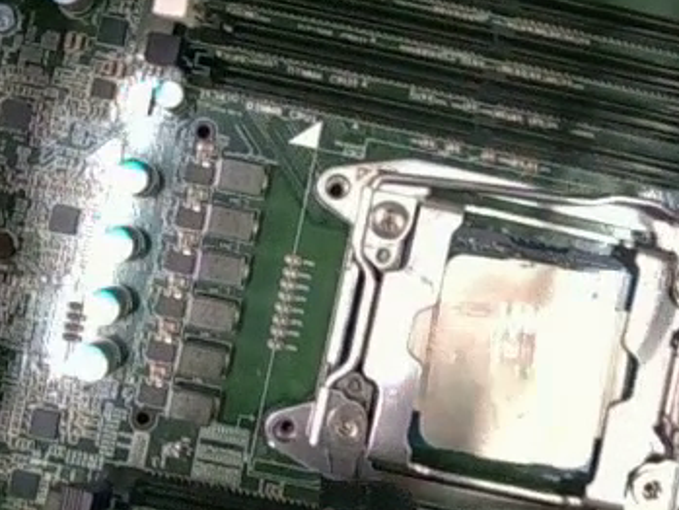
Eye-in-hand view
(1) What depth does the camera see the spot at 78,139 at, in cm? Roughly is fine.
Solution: 17 cm
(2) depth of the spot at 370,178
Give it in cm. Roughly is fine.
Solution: 18 cm
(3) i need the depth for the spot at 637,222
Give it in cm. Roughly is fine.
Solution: 18 cm
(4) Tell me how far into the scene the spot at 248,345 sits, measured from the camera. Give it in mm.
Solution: 178 mm
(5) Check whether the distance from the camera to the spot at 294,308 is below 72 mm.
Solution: no
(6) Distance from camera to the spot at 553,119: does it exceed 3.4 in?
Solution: yes
